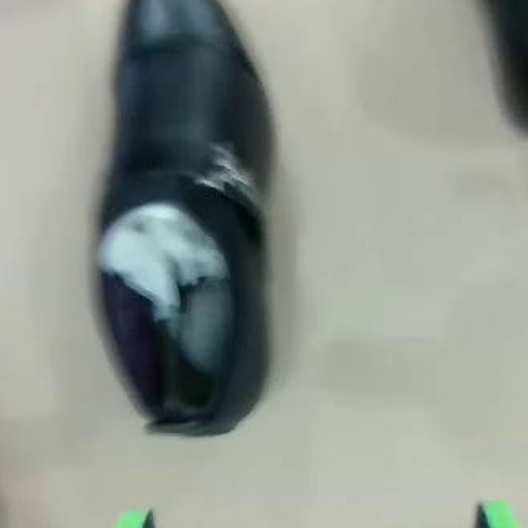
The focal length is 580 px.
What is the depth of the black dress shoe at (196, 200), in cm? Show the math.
Real size ≈ 7.6 cm
Edge pixels: (104, 198), (264, 202)
Apparent size = √((264 − 104)² + (202 − 198)²) = 160 px
Distance = focal length × real size ÷ apparent size = 580 × 7.6 ÷ 160 = 27.6 cm
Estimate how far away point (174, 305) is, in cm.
26.3
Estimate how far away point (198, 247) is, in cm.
25.5
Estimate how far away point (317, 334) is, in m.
0.343
